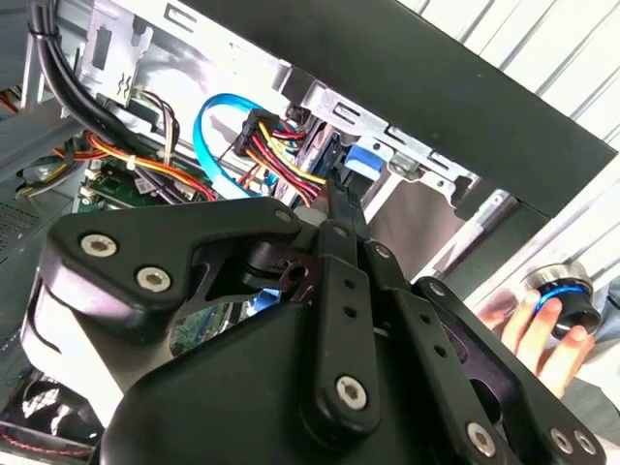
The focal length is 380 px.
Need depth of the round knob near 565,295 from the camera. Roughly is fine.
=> 38 centimetres.
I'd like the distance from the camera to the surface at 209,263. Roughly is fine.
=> 10 centimetres.
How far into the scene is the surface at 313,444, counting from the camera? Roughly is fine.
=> 6 centimetres.
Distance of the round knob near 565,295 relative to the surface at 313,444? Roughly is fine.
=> 41 centimetres.
